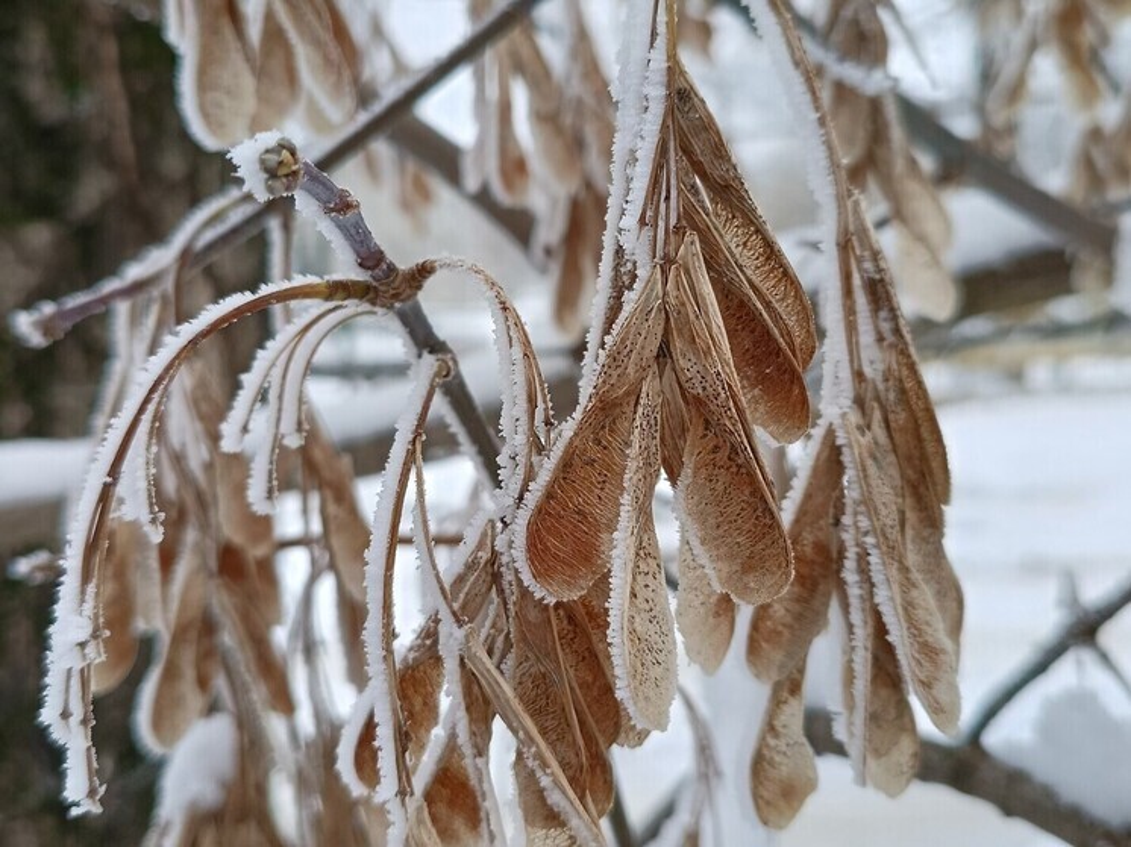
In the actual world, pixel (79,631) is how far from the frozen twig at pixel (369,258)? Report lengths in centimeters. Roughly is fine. 5 cm
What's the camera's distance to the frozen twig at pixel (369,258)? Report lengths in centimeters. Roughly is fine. 17 cm
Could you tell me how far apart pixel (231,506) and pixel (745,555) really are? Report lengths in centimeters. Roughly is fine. 10 cm
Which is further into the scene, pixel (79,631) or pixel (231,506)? Pixel (231,506)
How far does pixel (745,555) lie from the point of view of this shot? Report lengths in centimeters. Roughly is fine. 15 cm
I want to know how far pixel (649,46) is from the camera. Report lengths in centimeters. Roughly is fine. 16 cm
